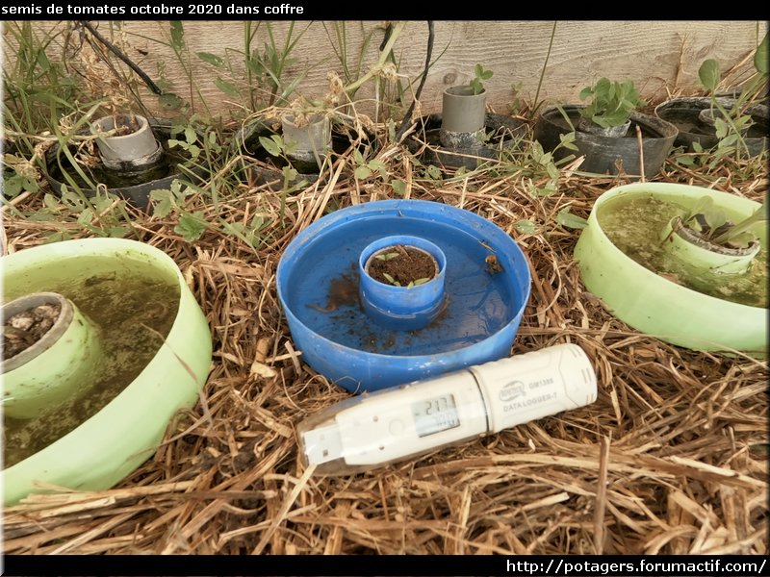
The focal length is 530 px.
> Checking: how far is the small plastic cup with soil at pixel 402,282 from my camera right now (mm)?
262 millimetres.
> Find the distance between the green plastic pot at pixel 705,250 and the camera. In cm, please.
26.3 centimetres.
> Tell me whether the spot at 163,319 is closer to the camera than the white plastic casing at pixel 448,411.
No.
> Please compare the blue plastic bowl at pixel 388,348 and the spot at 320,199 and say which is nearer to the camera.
The blue plastic bowl at pixel 388,348.
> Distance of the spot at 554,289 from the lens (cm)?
29.0 centimetres.
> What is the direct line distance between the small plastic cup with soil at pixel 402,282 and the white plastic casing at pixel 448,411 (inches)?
2.8 inches.
